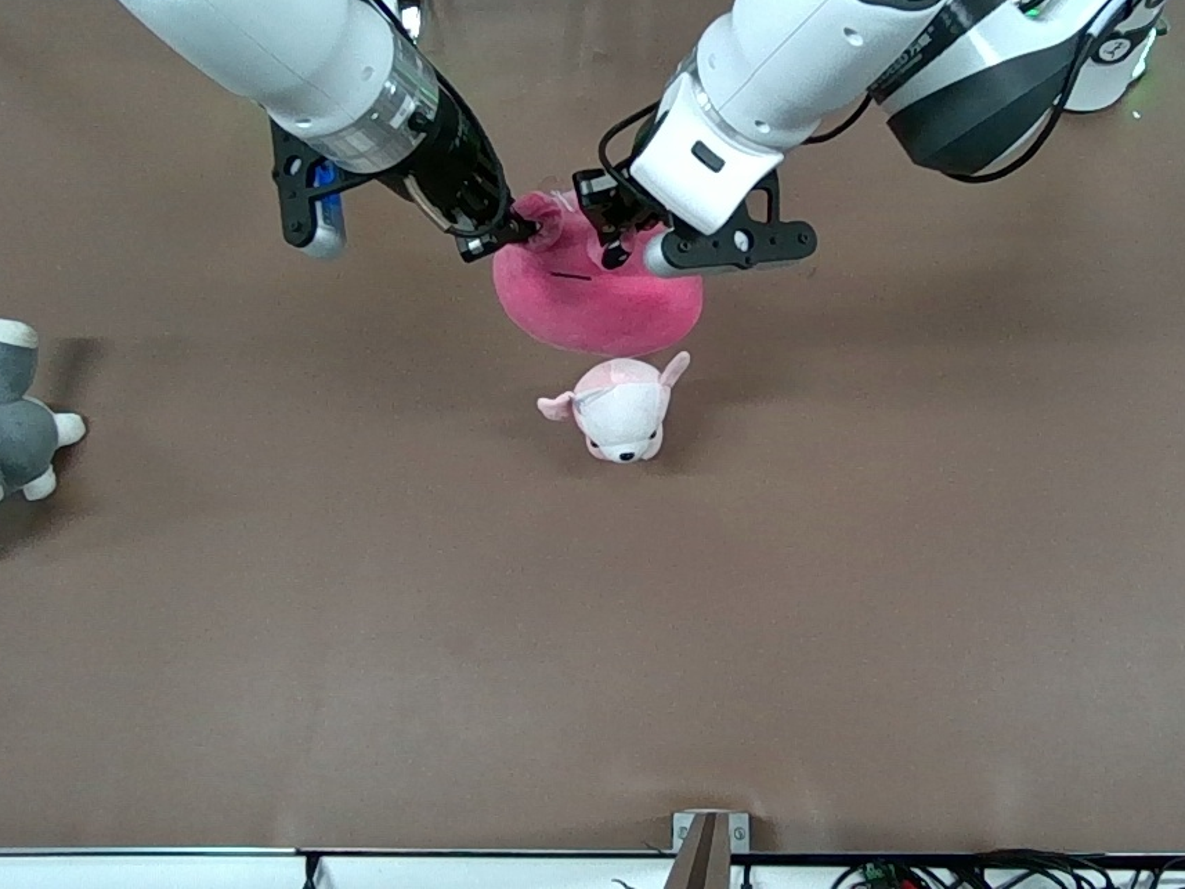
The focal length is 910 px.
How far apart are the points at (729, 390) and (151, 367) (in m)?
0.74
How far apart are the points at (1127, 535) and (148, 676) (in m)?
1.14
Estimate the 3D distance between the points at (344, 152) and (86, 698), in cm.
84.1
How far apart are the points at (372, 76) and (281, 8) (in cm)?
6.8
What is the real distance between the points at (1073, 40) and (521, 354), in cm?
78.9
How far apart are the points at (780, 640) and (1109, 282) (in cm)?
63.2
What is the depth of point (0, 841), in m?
0.97
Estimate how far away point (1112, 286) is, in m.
1.19
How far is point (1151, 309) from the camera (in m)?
1.17
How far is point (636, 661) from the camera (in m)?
1.03
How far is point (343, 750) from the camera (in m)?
1.00
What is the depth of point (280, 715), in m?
1.02
